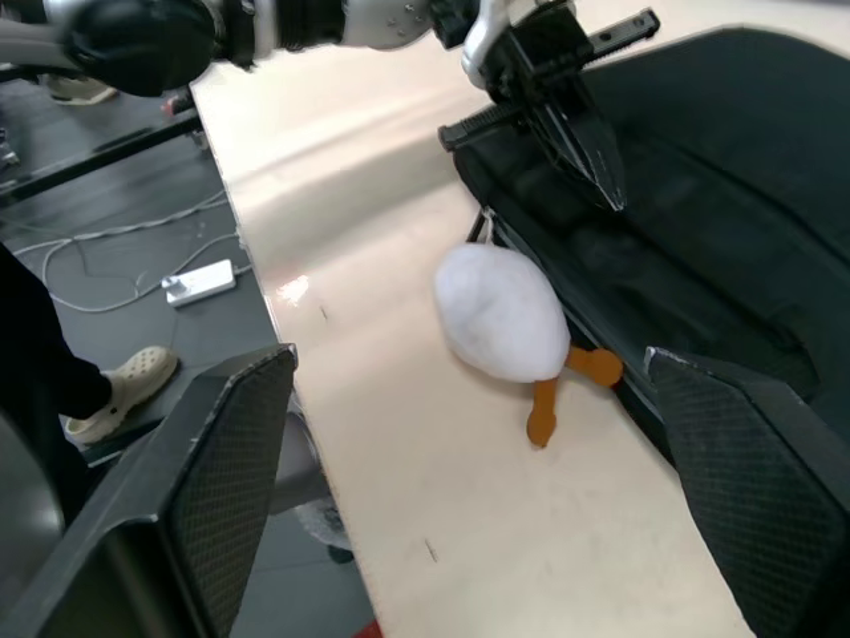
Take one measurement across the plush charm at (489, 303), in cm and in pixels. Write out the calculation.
True size ≈ 9.1 cm
Edge pixels: (446, 255), (556, 379)
Size in the image = √((556 − 446)² + (379 − 255)²) = 166 px
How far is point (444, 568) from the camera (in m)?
0.226
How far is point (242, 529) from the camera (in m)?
0.075
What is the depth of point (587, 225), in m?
0.285
